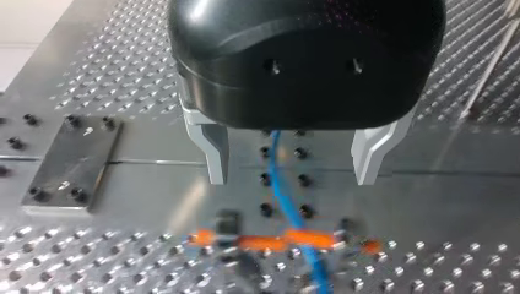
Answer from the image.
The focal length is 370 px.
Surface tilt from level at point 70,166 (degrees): 2°
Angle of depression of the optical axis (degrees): 46°
